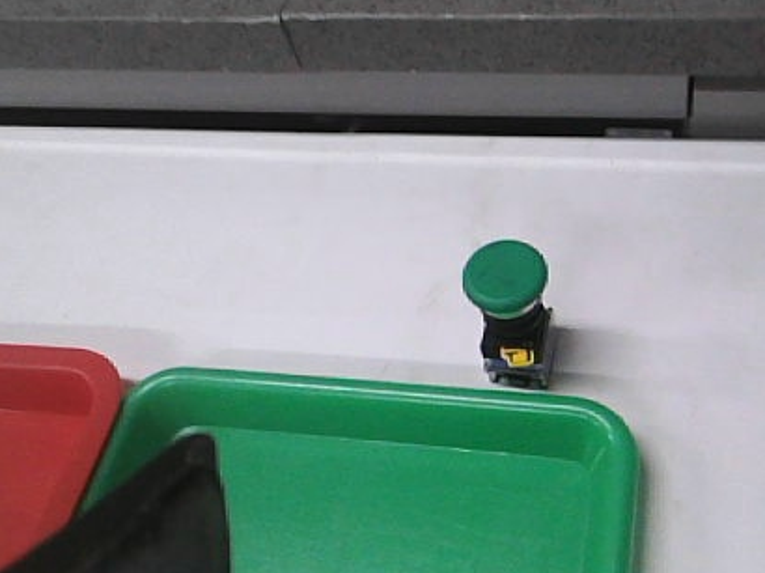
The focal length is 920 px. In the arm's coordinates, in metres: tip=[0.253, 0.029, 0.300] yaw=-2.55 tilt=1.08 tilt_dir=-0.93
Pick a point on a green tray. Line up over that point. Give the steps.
Green tray: pixel (431, 536)
Where the gripper would land: below the image
Error right in the image: about -0.071 m
Error up in the image: about 0.119 m
Image right, in the arm's axes = (cos(yaw), sin(yaw)) = (cos(-2.55), sin(-2.55)) = (-0.830, -0.558)
Image up, in the arm's axes = (-sin(yaw), cos(yaw)) = (0.558, -0.830)
Move = error right * image right + error up * image up = -0.071 * (-0.830, -0.558) + 0.119 * (0.558, -0.830) = (0.125, -0.059) m
Target = tip + move = (0.253, 0.029) + (0.125, -0.059) = (0.378, -0.030) m
Distance to move = sqrt(0.125^2 + (-0.059)^2) = 0.138 m
Lined up already (within 0.02 m)? 0.138 >= 0.02, so no
